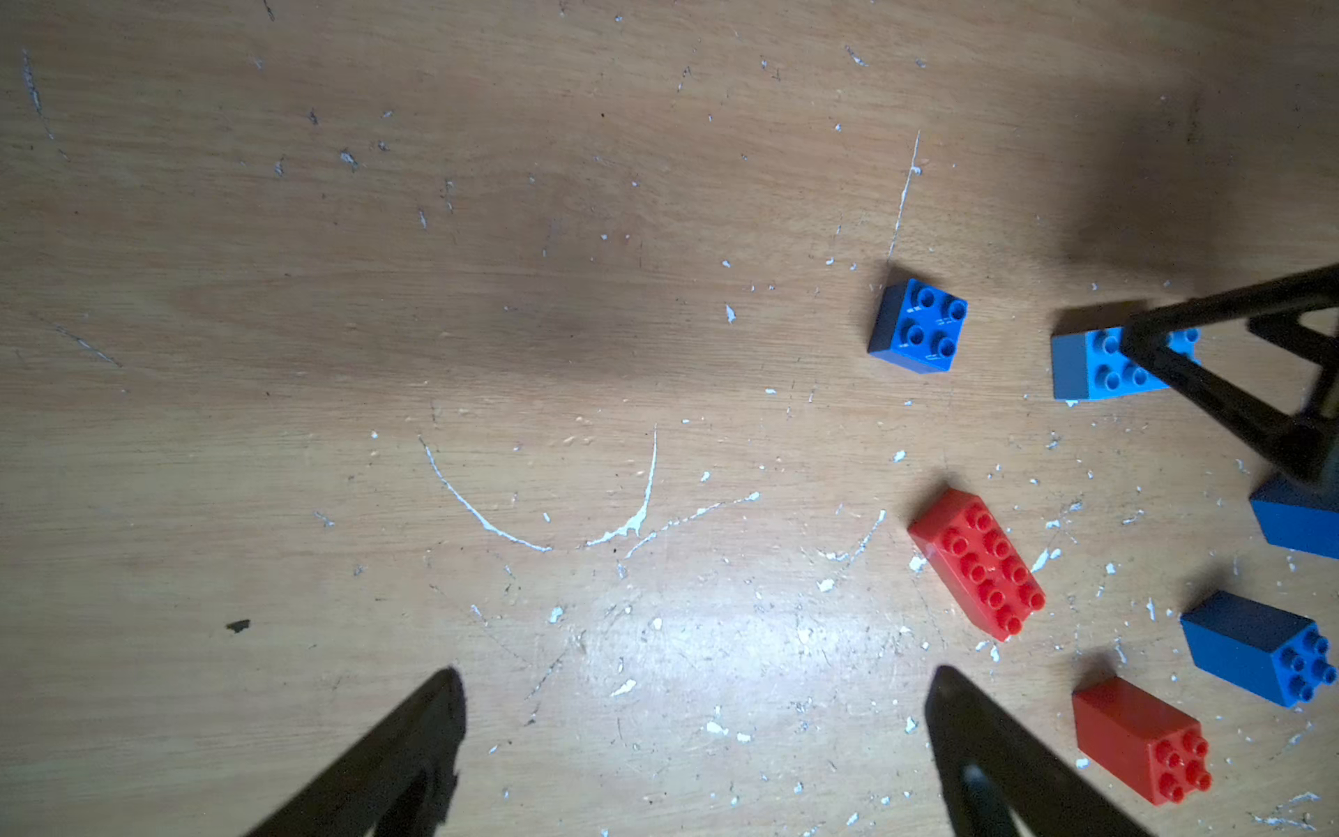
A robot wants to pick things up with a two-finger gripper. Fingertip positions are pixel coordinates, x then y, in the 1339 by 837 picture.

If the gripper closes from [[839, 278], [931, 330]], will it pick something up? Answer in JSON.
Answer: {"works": false, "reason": "finger_hits_object"}

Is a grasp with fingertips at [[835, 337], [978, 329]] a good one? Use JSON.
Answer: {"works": false, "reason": "blocked"}

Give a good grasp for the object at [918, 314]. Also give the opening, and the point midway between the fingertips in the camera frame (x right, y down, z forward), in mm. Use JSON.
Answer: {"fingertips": [[852, 389], [962, 278]], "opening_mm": 77, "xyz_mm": [112, -40, 228]}

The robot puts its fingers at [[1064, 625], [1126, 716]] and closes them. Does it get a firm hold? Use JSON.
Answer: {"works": false, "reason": "finger_hits_object"}

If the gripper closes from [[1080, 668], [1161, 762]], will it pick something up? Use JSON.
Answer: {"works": true}

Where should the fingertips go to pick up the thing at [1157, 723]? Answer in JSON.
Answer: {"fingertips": [[1115, 794], [1119, 654]]}

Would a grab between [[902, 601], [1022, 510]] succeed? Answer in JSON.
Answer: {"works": true}

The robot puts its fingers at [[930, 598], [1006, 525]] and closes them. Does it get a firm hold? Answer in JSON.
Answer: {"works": true}

